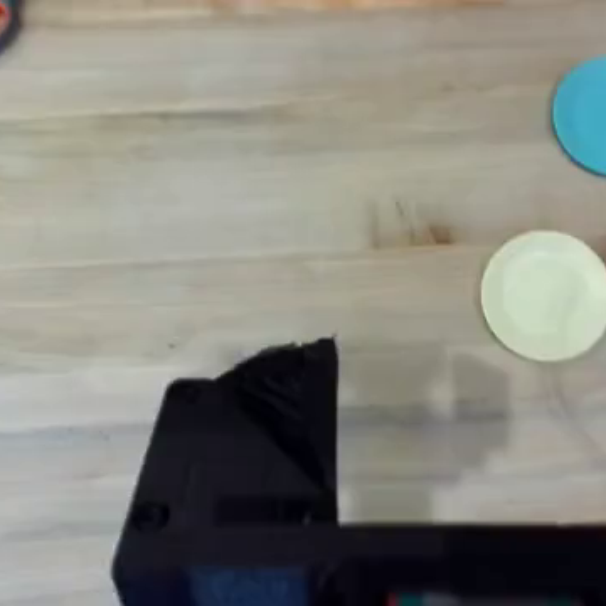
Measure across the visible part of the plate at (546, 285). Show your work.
Actual size ≈ 11.4 cm
Opposite edges: (547, 231), (547, 361)
Size in the image = 361 - 231 = 130 px
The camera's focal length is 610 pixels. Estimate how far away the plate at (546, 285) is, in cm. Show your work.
Distance = focal length * actual size / size in the image = 610 * 11.4 / 130 = 53.5 cm
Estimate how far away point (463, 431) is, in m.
0.52
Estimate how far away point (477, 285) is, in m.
0.54
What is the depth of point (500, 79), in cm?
56.3
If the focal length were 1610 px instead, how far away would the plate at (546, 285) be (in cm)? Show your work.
Distance = focal length * actual size / size in the image = 1610 * 11.4 / 130 = 141.2 cm
